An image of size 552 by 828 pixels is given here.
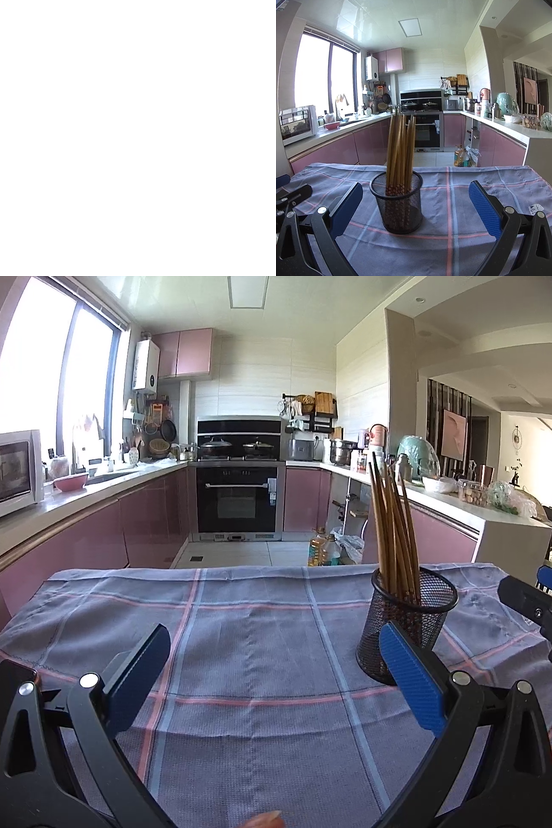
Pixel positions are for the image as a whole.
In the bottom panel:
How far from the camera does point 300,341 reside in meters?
2.318

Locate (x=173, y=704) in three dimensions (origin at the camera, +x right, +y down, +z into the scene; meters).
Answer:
(-0.093, 0.138, 0.195)

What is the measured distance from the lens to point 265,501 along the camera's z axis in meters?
2.493

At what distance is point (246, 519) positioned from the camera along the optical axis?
2547mm

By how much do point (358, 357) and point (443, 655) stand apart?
2.651 meters

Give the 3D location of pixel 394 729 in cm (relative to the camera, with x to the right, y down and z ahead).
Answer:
(10.5, 15.8, 17.5)

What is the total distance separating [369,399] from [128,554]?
215.0cm

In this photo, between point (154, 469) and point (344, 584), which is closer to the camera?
point (344, 584)

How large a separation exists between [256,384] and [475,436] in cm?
353.9

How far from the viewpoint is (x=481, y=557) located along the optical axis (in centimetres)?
64.0

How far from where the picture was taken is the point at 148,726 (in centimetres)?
16.6

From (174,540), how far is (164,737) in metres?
1.984

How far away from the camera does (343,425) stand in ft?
8.403

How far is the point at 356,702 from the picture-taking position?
0.209 meters

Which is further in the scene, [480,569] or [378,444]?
[378,444]

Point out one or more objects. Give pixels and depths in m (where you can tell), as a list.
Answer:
- oven (239,497): 2.451 m
- checked tablecloth (254,650): 0.274 m
- black mesh cup (411,620)

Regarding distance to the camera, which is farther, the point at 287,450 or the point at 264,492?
the point at 287,450

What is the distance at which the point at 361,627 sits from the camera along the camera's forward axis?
0.316 metres
